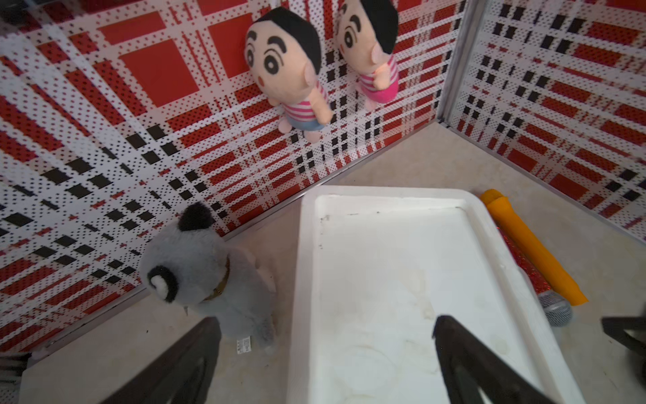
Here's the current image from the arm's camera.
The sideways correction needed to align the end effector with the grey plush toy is 17.4 centimetres left.
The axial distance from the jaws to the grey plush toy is 17.7 centimetres.
